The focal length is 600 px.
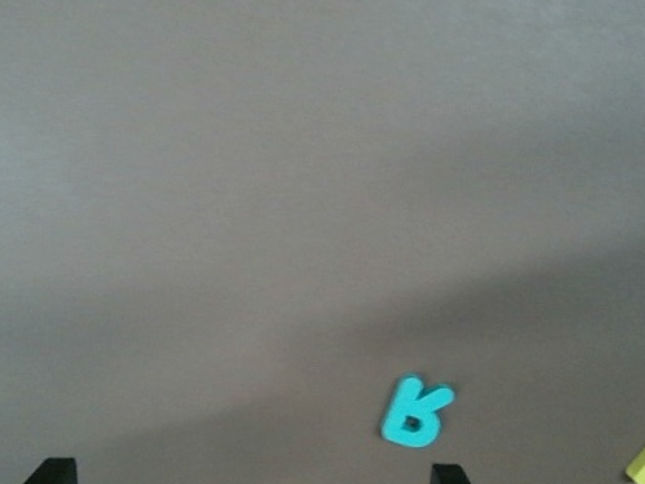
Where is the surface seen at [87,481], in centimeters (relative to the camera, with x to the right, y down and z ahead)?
(-12.0, 12.2, 29.3)

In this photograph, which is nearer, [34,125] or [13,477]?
[34,125]

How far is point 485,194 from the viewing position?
0.917 feet

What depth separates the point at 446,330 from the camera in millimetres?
289

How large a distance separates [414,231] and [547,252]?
6.3cm

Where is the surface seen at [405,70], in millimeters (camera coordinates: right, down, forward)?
(36, -76, 269)

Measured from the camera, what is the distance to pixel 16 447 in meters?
0.288

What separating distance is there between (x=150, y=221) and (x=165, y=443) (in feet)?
0.366

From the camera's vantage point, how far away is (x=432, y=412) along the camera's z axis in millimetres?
288

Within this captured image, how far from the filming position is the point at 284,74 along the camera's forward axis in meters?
0.267

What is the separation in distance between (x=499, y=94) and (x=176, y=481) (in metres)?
0.242

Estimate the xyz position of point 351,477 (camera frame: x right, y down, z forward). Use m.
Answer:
(0.014, 0.119, 0.298)

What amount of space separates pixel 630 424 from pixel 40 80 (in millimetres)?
325

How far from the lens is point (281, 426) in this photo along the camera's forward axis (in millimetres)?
292

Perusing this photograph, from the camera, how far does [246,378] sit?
0.944 ft

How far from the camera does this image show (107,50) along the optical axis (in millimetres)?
262

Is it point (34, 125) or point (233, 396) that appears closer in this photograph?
point (34, 125)

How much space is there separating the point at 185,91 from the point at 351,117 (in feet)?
0.245

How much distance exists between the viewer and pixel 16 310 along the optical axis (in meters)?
0.278

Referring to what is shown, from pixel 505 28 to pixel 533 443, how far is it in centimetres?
19.8
